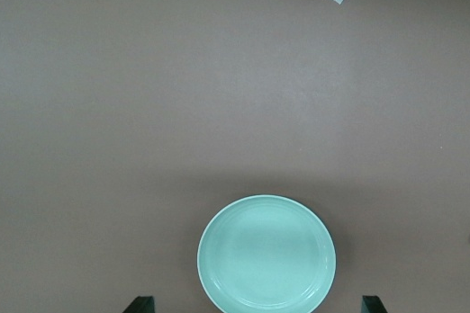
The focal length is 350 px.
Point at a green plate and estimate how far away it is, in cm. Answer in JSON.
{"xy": [266, 257], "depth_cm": 51.8}
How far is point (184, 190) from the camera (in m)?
0.511
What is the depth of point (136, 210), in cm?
51.6
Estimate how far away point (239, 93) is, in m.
0.492
